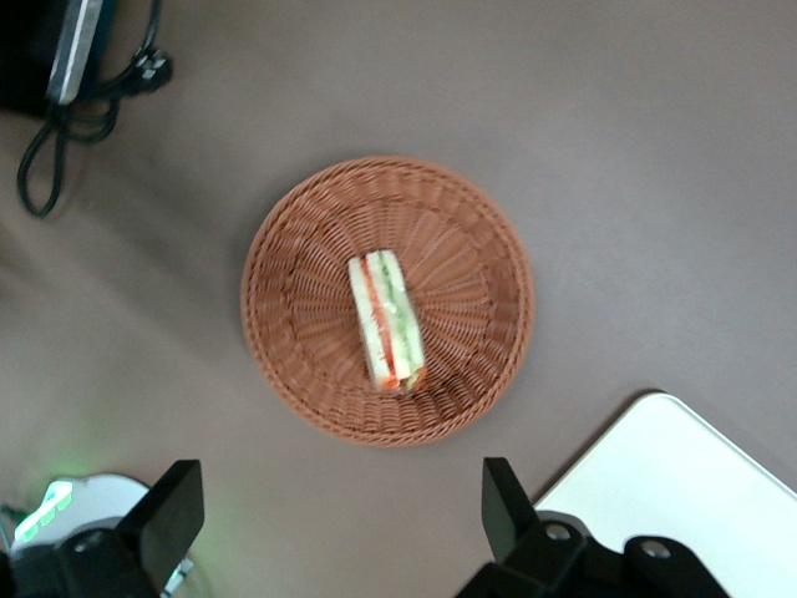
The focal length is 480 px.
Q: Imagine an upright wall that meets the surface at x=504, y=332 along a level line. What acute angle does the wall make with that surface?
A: 28°.
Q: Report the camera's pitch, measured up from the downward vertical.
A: 11°.
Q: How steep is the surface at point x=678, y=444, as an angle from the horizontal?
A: 0°.
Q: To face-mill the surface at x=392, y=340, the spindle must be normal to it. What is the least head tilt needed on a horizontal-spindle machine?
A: 46°.
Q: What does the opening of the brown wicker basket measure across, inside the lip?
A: 27.3cm.
